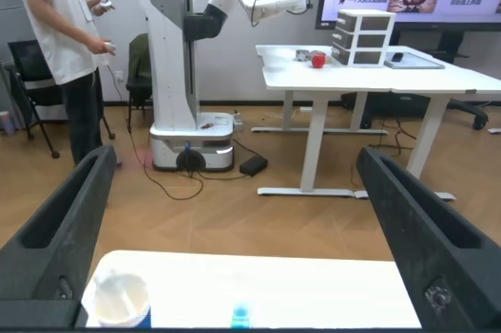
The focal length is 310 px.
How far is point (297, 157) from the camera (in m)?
2.33
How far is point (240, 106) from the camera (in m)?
3.32
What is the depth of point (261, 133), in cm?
270.0
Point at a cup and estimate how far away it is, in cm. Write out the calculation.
Pixel: (121, 289)
Edge pixels: (95, 298), (148, 298)
Size in the image = 148 - 95 = 53 px
Physical size: about 6.9 cm
Depth = focal length * physical size / size in the image = 310 * 6.9 / 53 = 40.4 cm
